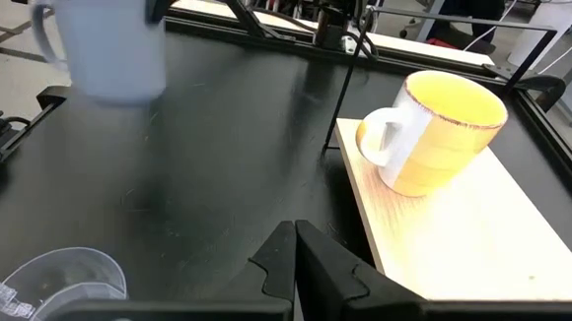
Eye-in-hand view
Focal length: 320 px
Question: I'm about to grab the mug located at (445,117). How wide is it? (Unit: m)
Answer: 0.087

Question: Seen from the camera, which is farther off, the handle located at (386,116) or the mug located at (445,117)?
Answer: handle

